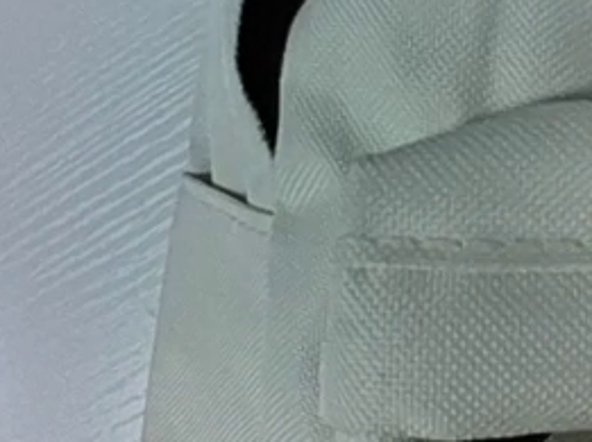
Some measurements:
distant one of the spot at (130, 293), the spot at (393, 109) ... the spot at (130, 293)
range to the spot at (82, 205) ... 24 centimeters
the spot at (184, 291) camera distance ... 16 centimeters
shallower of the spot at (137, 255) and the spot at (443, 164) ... the spot at (443, 164)
